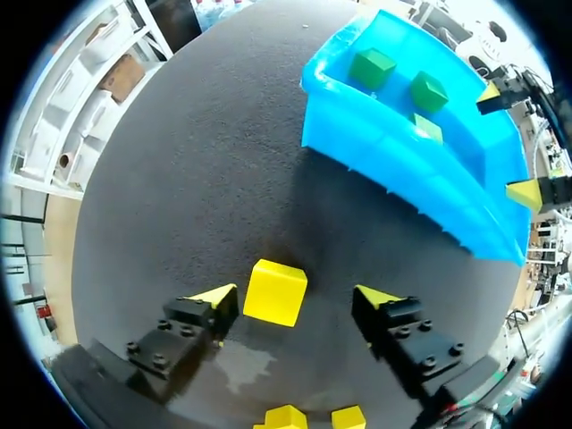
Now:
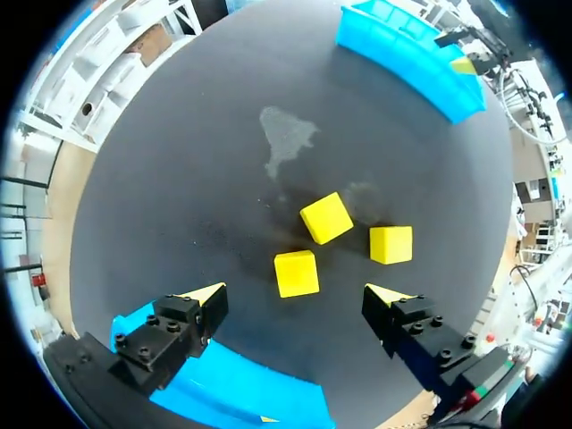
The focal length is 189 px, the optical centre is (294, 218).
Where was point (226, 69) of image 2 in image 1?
[140, 248]
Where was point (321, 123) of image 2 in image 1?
[276, 353]
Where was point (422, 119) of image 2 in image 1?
[430, 283]
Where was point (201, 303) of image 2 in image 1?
on the gripper
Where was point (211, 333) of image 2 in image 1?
on the gripper
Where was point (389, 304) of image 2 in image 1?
on the gripper
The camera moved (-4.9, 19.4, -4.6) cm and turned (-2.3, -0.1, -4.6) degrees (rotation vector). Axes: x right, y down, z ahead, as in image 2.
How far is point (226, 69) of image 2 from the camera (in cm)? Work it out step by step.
Same point in image 1: (140, 248)
Lens distortion: too large to triangulate
Depth by eye ≈ 16.7 cm
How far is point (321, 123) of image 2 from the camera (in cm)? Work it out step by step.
Same point in image 1: (276, 353)
Lens distortion: too large to triangulate
Depth by eye ≈ 17.0 cm
